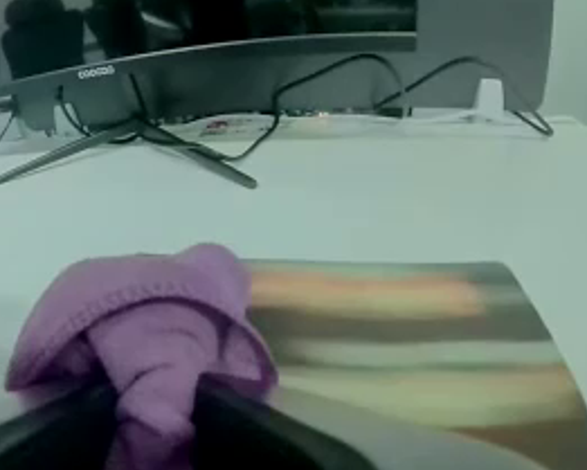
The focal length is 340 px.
From the viewpoint of this photo, the cloth at <142, 324> is 92 millimetres away.
The straight-line distance between the cloth at <142, 324> and the surface at <473, 228> is 234 millimetres.
The distance of the surface at <421, 232> from the surface at <313, 363> is about 131 millimetres.
From the viewpoint of this photo, the surface at <354, 5> is 262 millimetres away.
The surface at <367, 226> and the surface at <84, 115> differ in depth, and the closer of them is the surface at <367, 226>.
Of the two, the surface at <313, 363> and the surface at <473, 228>, the farther is the surface at <473, 228>.
